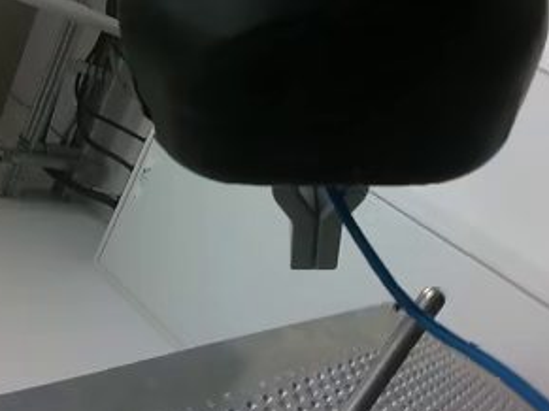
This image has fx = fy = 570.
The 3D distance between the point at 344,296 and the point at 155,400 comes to 100 cm.
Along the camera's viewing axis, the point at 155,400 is 35 cm out.
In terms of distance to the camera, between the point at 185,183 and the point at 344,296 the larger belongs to the point at 185,183.
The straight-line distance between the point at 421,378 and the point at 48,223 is 158 cm.
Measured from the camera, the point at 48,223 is 188 cm away.
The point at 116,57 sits 193 cm from the camera.
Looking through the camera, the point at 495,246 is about 132 cm away.
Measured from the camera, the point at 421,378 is 57 cm away.
